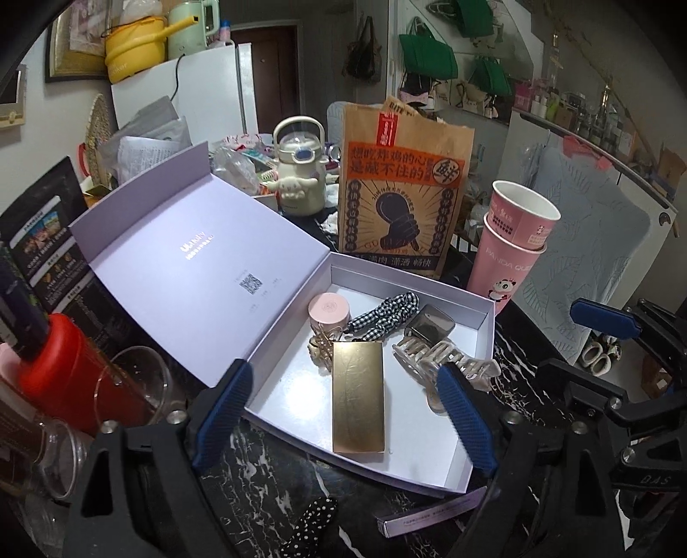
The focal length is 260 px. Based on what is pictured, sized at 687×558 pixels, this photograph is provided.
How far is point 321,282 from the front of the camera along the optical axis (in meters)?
0.34

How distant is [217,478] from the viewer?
194 millimetres

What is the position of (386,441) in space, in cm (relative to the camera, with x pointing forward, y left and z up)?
(22.9, -4.4, -15.0)

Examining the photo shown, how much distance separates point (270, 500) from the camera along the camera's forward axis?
0.606 ft

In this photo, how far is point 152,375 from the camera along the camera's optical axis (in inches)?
7.62

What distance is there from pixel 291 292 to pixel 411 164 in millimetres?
199

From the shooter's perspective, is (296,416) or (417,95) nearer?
(296,416)

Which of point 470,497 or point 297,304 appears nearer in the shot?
point 470,497

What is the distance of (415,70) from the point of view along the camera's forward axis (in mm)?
1264

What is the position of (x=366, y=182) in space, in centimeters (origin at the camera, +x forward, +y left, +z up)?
(28.7, -2.8, 12.6)

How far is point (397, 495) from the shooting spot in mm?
190

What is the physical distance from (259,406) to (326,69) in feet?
10.74

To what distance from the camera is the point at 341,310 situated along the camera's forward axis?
0.32 metres

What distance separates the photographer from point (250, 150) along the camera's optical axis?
2.193 feet

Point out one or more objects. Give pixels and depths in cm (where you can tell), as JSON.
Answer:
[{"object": "red bottle", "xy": [73, 374]}, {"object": "cream kettle", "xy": [299, 168], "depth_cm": 43.2}, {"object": "brown paper bag", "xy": [404, 193], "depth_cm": 29.6}, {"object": "open lilac box", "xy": [296, 412], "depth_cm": 25.1}, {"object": "pink round jar", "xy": [329, 310], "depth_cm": 31.9}, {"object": "gold flat case", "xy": [359, 397], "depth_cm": 21.3}]

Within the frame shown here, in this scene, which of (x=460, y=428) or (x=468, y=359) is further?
(x=468, y=359)

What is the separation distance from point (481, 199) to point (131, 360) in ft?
6.75

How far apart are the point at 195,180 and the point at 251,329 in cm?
24.0
